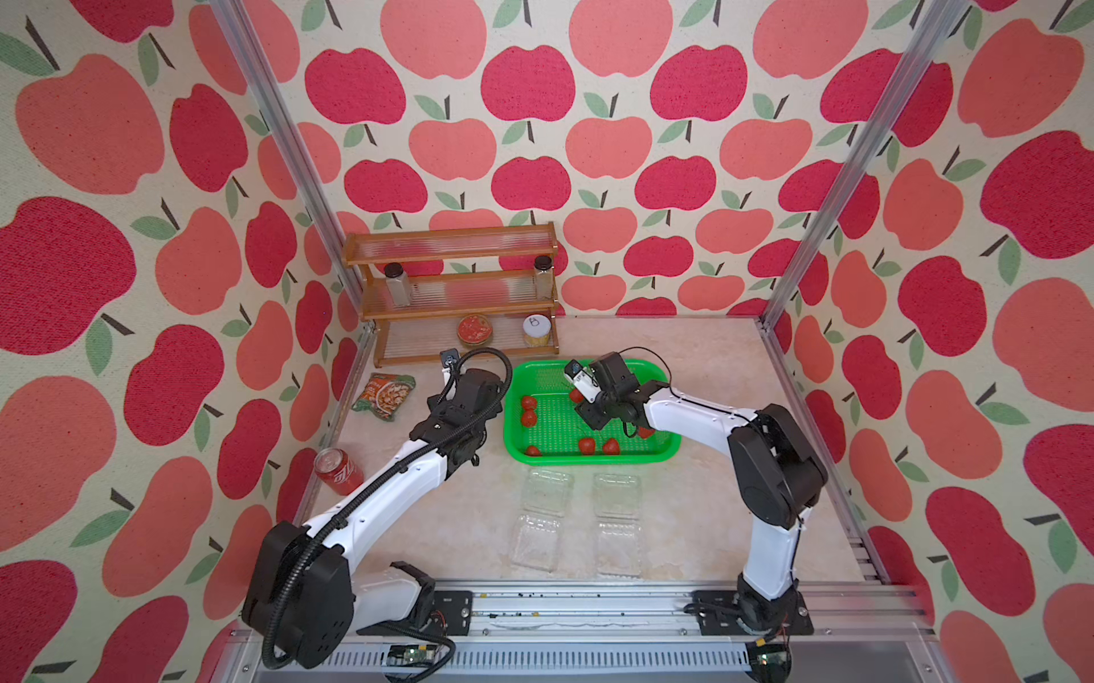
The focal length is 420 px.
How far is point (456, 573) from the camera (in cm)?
80.4
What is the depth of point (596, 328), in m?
1.218
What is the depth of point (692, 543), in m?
0.839
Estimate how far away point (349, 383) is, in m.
1.152
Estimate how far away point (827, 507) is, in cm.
88.8
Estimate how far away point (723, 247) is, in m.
1.098
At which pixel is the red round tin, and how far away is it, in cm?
(473, 332), 114.0 cm
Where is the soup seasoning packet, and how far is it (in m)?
(384, 394), 1.042 m
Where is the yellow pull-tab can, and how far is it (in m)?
(537, 328), 1.125 m
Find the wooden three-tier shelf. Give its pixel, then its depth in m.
(458, 292), 1.184 m
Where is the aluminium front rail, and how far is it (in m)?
(586, 633), 0.743 m
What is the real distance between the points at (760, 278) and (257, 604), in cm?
125.7
